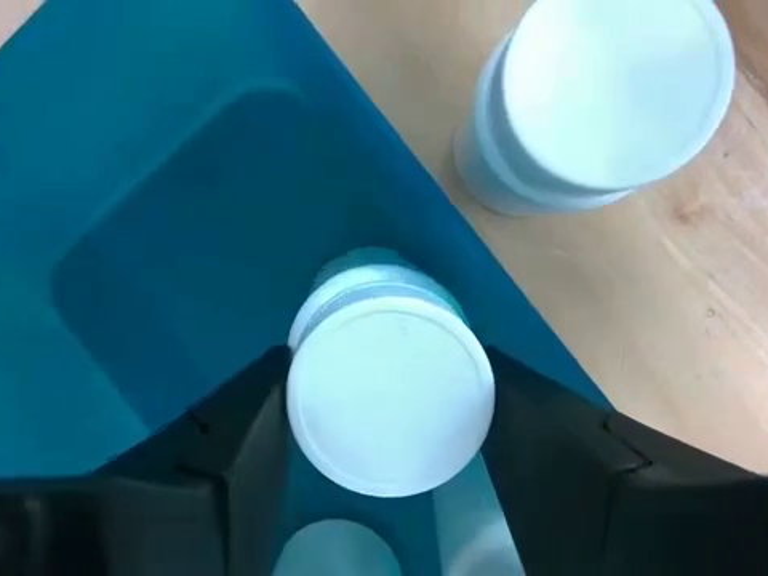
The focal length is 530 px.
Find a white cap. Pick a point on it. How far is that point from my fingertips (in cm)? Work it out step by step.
Where the fingertips would meet: pixel (394, 377), depth ≈ 10.9 cm
White cap: pixel (391, 399), depth ≈ 8.9 cm
Forward = object depth - fingertip depth = 8.9 - 10.9 = -2.0 cm
Right of the fingertips ≈ -0.2 cm
Down from the fingertips ≈ 0.0 cm
Distance = √(forward² + right² + down²) = √((-2.0)² + (-0.2)² + 0.0²) = 2.0 cm
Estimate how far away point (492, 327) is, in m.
0.156
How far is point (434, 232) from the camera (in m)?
0.155
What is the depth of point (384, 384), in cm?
8.9
